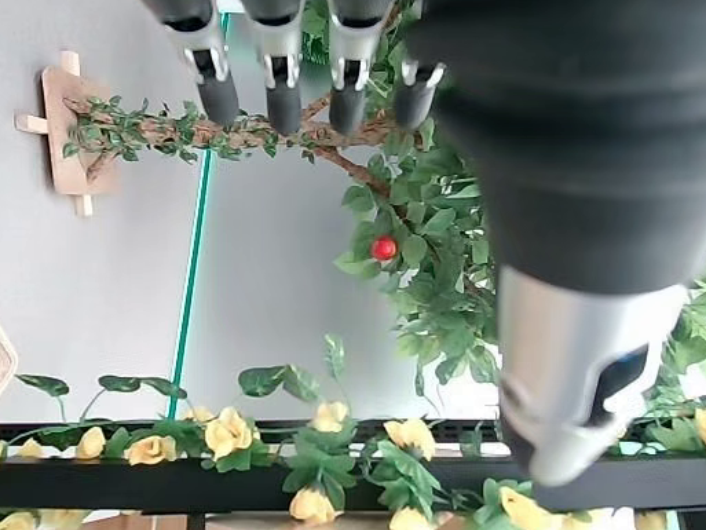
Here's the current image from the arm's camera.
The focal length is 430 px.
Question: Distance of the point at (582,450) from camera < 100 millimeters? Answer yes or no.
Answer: yes

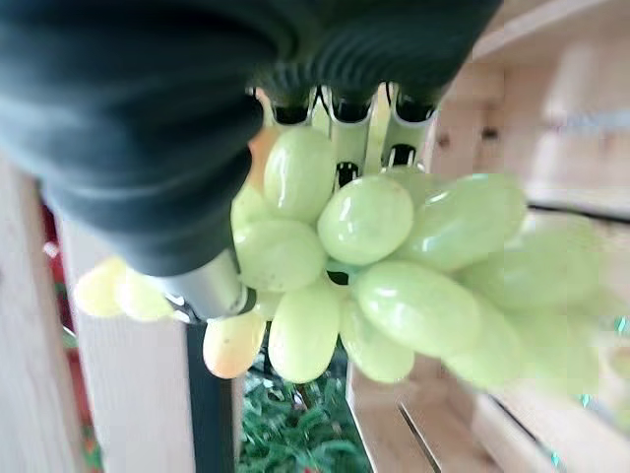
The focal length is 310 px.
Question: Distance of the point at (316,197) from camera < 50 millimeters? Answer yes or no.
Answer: no

